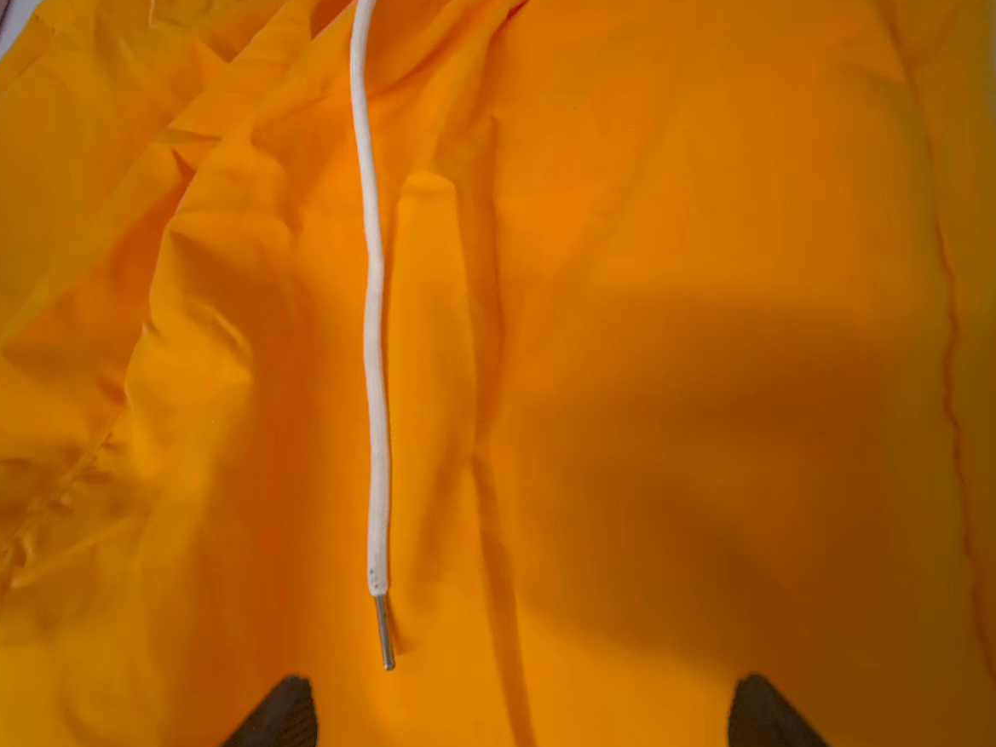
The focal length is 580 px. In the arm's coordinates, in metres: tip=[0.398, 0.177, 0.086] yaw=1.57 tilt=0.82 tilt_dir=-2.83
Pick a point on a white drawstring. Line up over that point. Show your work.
White drawstring: pixel (373, 272)
Spot straight below the gripper: (587, 653)
Offset right in the image ≈ -0.058 m
Offset up in the image ≈ 0.101 m
Image right, in the arm's axes = (cos(yaw), sin(yaw)) = (cos(1.57), sin(1.57)) = (0.001, 1.000)
Image up, in the arm's axes = (-sin(yaw), cos(yaw)) = (-1.000, 0.001)
Move = offset right × image right + offset up × image up = -0.058 × (0.001, 1.000) + 0.101 × (-1.000, 0.001) = (-0.101, -0.058) m
New position = tip + move = (0.398, 0.177) + (-0.101, -0.058) = (0.297, 0.119) m
Length of the move = √((-0.101)² + (-0.058)²) = 0.116 m
Already lined up (within 0.02 m)? 0.116 ≥ 0.02, so no
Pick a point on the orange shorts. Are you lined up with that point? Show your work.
Orange shorts: pixel (592, 227)
Spot straight below the gripper: (587, 653)
Offset right in the image ≈ 0.007 m
Offset up in the image ≈ 0.111 m
Image right, in the arm's axes = (cos(yaw), sin(yaw)) = (cos(1.57), sin(1.57)) = (0.001, 1.000)
Image up, in the arm's axes = (-sin(yaw), cos(yaw)) = (-1.000, 0.001)
Move = offset right × image right + offset up × image up = 0.007 × (0.001, 1.000) + 0.111 × (-1.000, 0.001) = (-0.111, 0.007) m
New position = tip + move = (0.398, 0.177) + (-0.111, 0.007) = (0.287, 0.184) m
Length of the move = √((-0.111)² + 0.007²) = 0.111 m
Lined up (within 0.02 m)? 0.111 ≥ 0.02, so no
